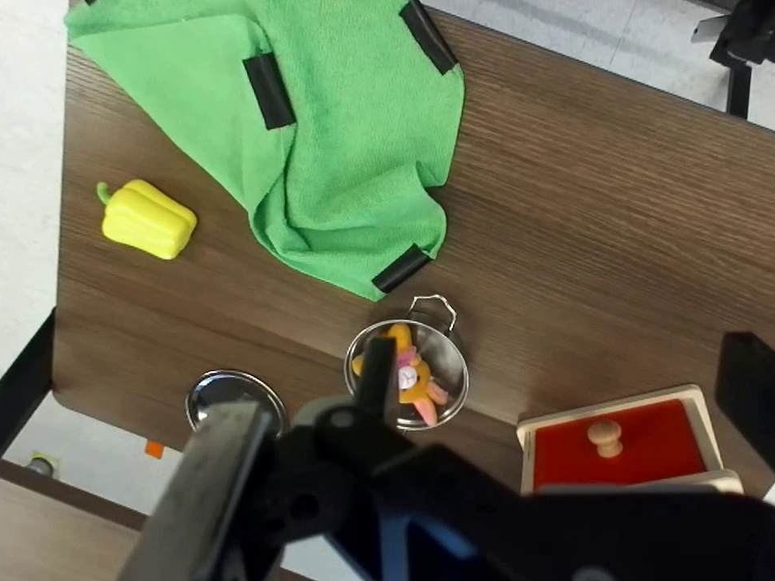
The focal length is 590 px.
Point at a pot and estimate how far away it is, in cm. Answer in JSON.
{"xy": [453, 357], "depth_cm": 49.2}
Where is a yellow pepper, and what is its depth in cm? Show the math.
Location: (148, 220)
Edge pixels: (131, 246), (153, 185)
Size in pixels = sqrt((153 - 131)^2 + (246 - 185)^2) = 65 px
Real size: about 5.1 cm
Distance = focal length * real size / size in pixels = 590 * 5.1 / 65 = 46.3 cm
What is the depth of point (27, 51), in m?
1.271
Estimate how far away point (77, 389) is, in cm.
57.9
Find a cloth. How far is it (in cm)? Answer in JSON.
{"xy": [348, 145], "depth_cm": 43.6}
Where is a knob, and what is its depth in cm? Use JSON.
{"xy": [605, 436], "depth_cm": 40.8}
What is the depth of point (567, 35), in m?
1.003
